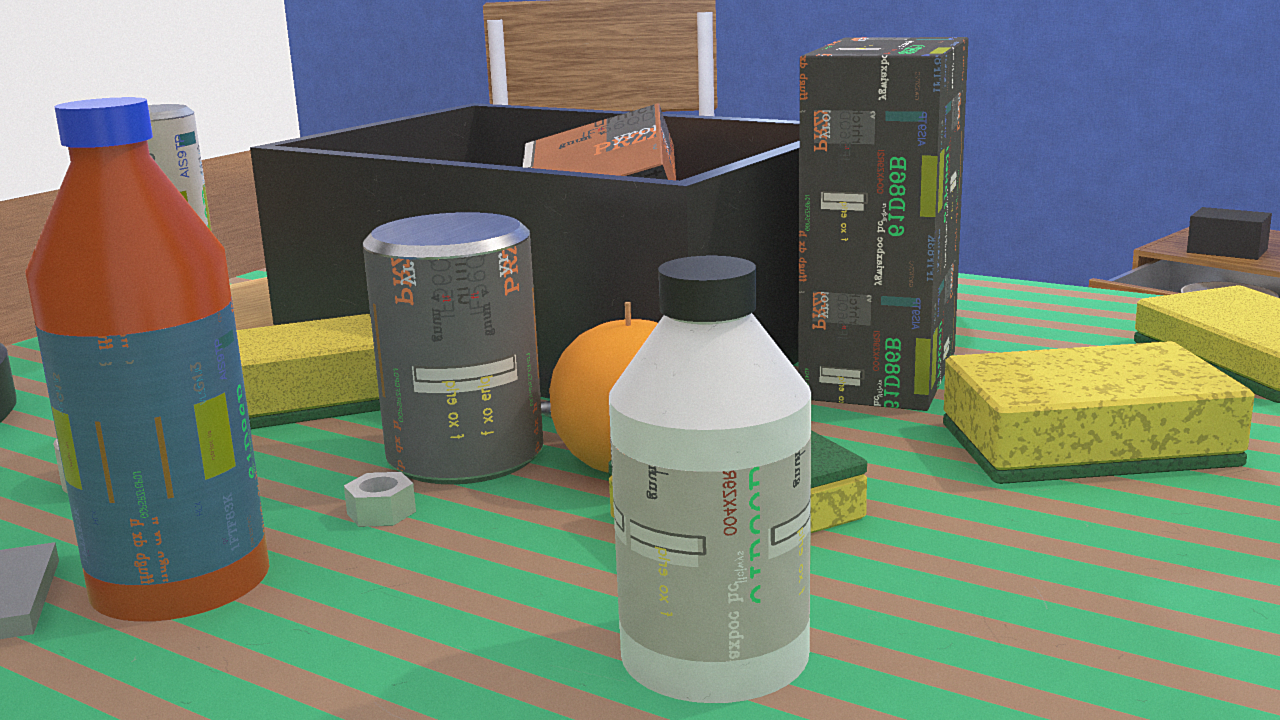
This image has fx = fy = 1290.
How much distance separates the camera from the spot at pixel (833, 243)?
1: 63.5 cm
2: 30.1 cm
3: 133.8 cm
4: 282.0 cm
1
Depth estimate for the can seen at (455, 345), please.
1: 5.8 cm
2: 55.6 cm
3: 12.4 cm
4: 26.2 cm
2
how far the box seen at (880, 217) from the can seen at (455, 345)
1: 44.4 cm
2: 10.5 cm
3: 21.5 cm
3
Does the box seen at (880, 217) sit beyond the 100 cm mark from the camera?
1: Yes
2: No
2
Taking depth into account, what's the distance between the sponge seen at (1095, 412) and the spot at pixel (21, 329)?
1: 608.4 cm
2: 348.2 cm
2
For the sponge seen at (1095, 412) and the spot at pixel (340, 330), which is farther from the camera?
1: the sponge seen at (1095, 412)
2: the spot at pixel (340, 330)
2
